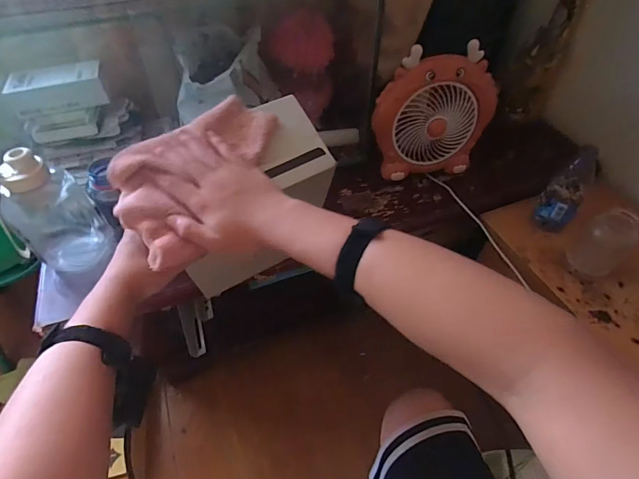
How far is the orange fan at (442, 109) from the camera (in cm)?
78.3
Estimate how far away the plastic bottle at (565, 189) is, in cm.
77.5
